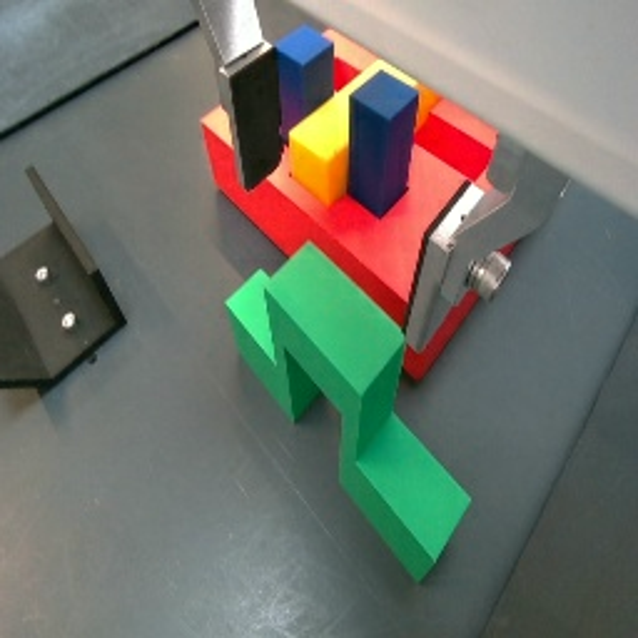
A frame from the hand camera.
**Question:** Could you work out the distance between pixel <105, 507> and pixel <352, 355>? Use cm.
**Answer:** 17.9 cm

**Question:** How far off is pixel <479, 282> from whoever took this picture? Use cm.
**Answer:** 10.9 cm

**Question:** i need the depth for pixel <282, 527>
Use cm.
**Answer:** 22.8 cm

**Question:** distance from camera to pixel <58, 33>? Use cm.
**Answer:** 43.5 cm

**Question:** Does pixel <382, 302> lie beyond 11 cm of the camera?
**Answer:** yes

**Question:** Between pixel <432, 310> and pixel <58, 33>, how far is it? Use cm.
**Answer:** 51.0 cm

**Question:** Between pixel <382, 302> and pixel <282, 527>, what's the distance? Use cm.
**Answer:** 11.9 cm

